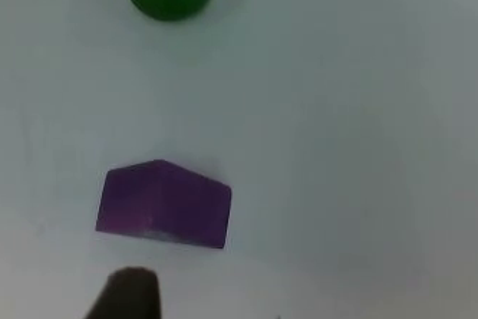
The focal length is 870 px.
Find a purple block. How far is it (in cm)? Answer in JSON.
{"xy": [157, 199], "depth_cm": 36.5}
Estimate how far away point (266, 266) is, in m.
0.383
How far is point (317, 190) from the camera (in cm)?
39.5
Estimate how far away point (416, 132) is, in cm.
40.3
